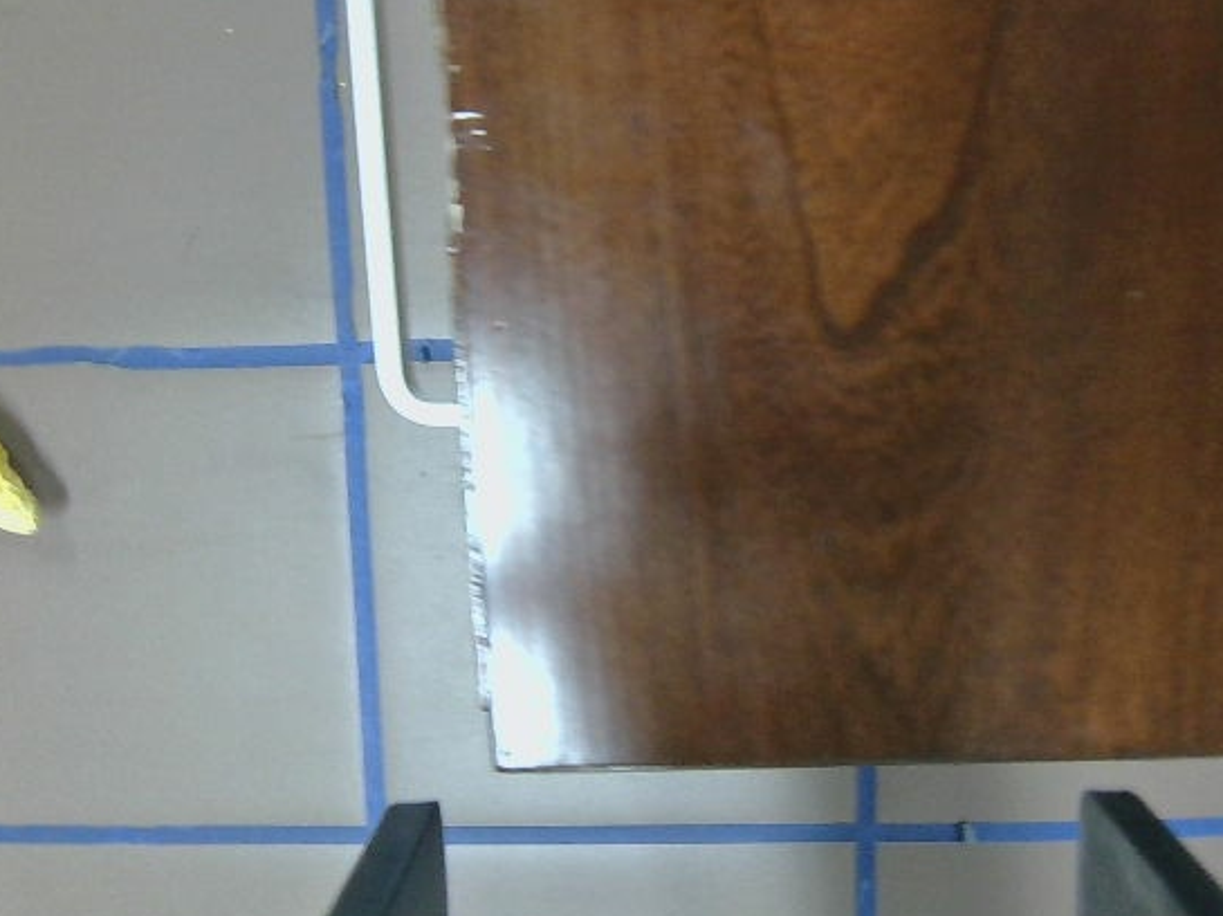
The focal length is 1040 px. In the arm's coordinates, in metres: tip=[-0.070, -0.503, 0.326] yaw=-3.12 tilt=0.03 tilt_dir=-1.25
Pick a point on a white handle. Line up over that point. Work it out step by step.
White handle: pixel (438, 414)
Spot straight below the gripper: (725, 617)
Gap right in the image ≈ -0.089 m
Gap up in the image ≈ 0.055 m
Image right, in the arm's axes = (cos(yaw), sin(yaw)) = (cos(-3.12), sin(-3.12)) = (-1.000, -0.022)
Image up, in the arm's axes = (-sin(yaw), cos(yaw)) = (0.022, -1.000)
Move = gap right * image right + gap up * image up = -0.089 * (-1.000, -0.022) + 0.055 * (0.022, -1.000) = (0.090, -0.053) m
New position = tip + move = (-0.070, -0.503) + (0.090, -0.053) = (0.020, -0.556) m
Distance to move = sqrt(0.090^2 + (-0.053)^2) = 0.104 m
Lined up before moving (within 0.02 m)? 0.104 >= 0.02, so no
